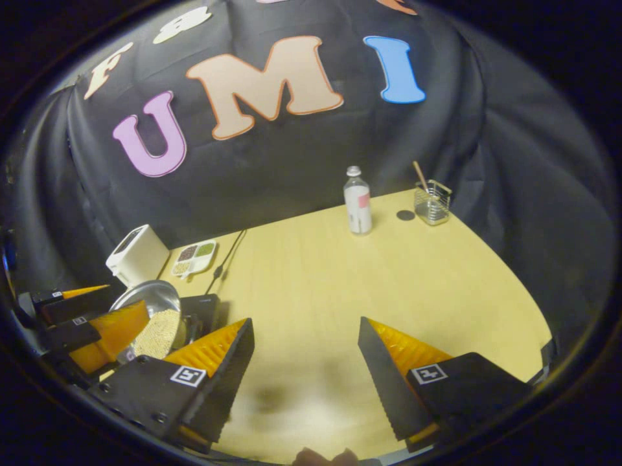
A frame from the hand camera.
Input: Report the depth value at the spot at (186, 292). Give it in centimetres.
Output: 48.1 centimetres
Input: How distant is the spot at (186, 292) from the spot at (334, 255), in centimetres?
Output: 42.0 centimetres
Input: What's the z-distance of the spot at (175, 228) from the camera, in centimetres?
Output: 64.9 centimetres
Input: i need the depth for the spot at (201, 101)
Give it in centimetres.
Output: 41.2 centimetres
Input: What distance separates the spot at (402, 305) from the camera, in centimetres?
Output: 35.2 centimetres
